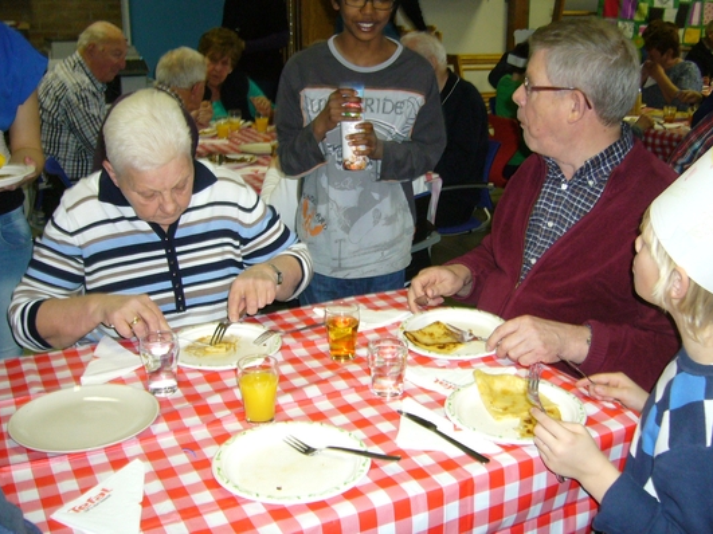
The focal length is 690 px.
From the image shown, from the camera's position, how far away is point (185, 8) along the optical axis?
8405mm

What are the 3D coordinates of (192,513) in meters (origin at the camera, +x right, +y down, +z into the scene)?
(-0.28, 0.42, 1.18)

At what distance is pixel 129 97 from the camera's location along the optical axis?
6.15 feet

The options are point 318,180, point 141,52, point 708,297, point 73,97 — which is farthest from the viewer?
point 141,52

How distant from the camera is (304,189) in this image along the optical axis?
2815 millimetres

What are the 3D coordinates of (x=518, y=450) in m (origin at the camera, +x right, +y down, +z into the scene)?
(0.32, 0.36, 1.36)

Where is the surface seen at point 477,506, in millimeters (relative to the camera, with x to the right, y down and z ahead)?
(226, 447, 1278)

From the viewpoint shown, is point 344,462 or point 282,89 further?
point 282,89

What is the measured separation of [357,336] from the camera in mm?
1896

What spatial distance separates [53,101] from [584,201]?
11.2 ft

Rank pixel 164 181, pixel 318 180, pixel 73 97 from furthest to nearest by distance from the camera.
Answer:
pixel 73 97
pixel 318 180
pixel 164 181

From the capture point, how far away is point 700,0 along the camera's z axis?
10529 millimetres

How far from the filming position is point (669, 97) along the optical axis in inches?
283

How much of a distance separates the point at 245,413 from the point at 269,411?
70 millimetres

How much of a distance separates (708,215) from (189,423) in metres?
1.11

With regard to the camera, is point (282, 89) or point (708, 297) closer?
point (708, 297)

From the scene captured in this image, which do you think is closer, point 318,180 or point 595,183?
point 595,183

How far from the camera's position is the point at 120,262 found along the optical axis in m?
2.02

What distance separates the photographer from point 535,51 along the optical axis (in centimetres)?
199

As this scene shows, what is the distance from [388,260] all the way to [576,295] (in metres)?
0.95

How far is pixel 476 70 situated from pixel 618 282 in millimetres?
7692

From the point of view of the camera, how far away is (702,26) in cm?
1064

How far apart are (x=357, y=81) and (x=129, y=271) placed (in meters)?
1.18
